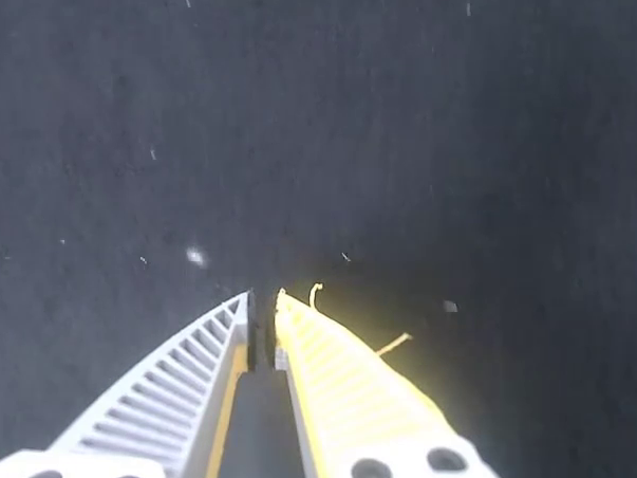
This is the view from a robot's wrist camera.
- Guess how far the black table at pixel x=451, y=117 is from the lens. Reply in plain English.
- The camera is separated from the black table at pixel x=451, y=117 by 0.163 meters.
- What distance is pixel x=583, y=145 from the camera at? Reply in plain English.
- Judging by eye, pixel x=583, y=145 is 0.165 meters from the camera.
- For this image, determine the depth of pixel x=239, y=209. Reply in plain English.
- The distance from the camera to pixel x=239, y=209 comes out to 0.159 meters.
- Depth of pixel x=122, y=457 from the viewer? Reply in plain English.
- The distance between the lens and pixel x=122, y=457 is 0.071 meters.
